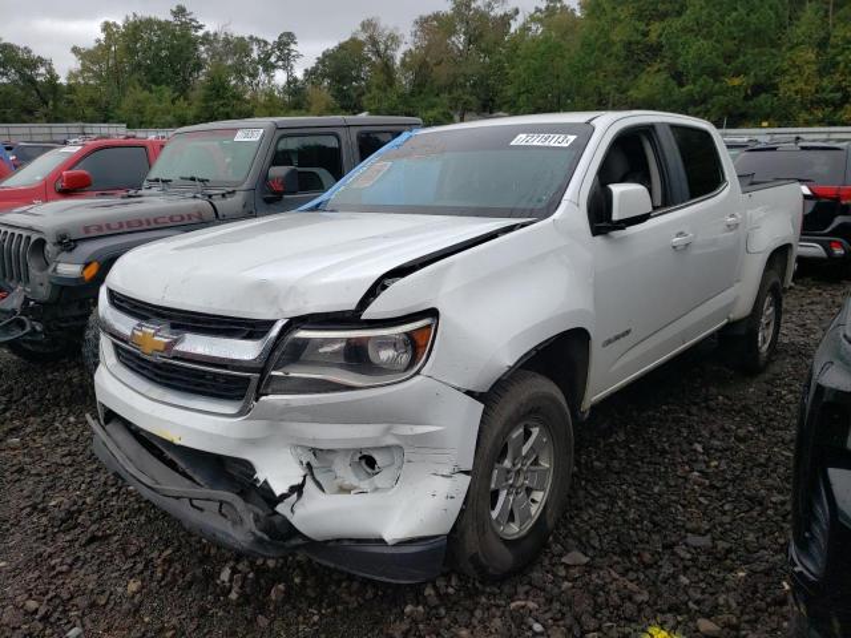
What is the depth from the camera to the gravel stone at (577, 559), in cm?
272.5
